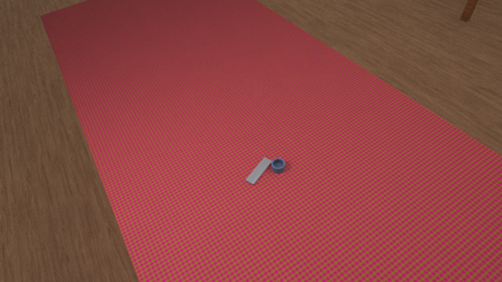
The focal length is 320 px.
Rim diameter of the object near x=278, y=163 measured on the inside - 2.5 cm
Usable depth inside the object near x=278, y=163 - 1.5 cm
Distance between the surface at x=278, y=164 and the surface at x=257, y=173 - 5.4 cm
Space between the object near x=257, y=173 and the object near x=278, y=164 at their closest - 0.6 cm
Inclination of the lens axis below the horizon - 49°
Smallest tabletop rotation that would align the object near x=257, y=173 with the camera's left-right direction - 54°
